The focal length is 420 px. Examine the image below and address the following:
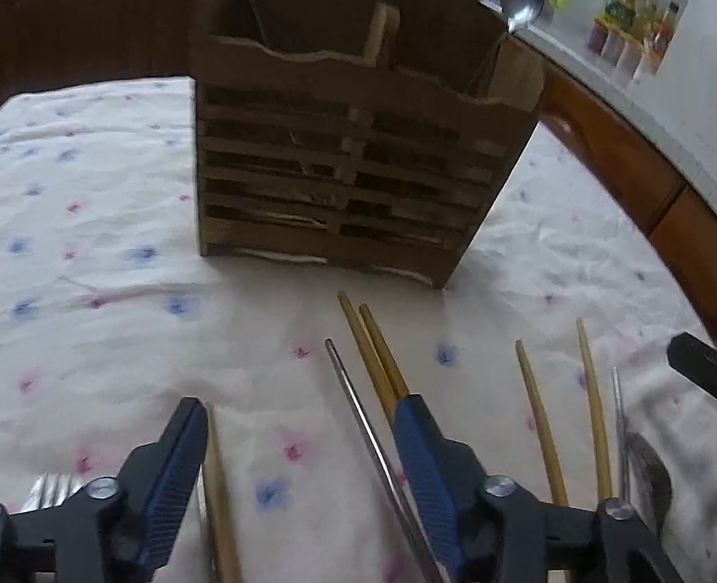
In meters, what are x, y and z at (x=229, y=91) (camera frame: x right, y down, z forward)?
(-0.049, -0.079, 0.157)

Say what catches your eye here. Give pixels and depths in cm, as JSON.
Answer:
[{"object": "slatted wooden utensil holder", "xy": [352, 155], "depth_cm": 18.4}, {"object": "flowered tablecloth", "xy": [56, 252], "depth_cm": 19.4}, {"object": "wooden chopstick", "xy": [226, 548], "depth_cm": 13.0}, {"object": "metal chopstick", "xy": [386, 479], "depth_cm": 16.3}, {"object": "spoon", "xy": [648, 479], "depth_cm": 18.6}]

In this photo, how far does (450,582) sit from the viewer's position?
0.139m

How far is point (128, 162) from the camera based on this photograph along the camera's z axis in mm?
255

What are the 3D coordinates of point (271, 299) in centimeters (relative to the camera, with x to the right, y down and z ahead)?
(-4.1, 0.4, 20.9)

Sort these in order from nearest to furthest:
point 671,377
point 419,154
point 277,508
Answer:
point 277,508
point 419,154
point 671,377

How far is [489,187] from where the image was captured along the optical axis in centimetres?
19.6

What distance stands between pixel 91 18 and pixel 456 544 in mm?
1189

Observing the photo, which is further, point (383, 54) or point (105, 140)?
point (105, 140)

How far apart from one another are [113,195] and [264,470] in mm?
185

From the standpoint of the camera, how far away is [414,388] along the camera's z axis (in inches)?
7.67

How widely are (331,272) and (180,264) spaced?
3.07 inches

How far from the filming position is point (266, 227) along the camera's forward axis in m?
0.212

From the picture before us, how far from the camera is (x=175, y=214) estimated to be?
0.767 ft

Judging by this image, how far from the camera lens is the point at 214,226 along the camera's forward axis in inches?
8.20

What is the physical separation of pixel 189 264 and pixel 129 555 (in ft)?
0.553

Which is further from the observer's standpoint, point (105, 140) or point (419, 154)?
point (105, 140)

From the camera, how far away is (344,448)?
0.553ft
